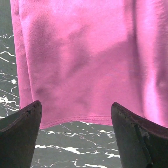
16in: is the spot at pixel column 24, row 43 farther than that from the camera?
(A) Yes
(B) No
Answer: B
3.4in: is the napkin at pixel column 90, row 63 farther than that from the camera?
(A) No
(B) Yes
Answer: B
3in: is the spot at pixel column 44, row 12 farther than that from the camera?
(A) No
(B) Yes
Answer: B
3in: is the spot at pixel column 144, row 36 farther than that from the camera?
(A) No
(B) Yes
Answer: B
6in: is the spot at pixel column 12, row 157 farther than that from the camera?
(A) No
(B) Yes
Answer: A
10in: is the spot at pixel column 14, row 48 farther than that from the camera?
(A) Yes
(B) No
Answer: B
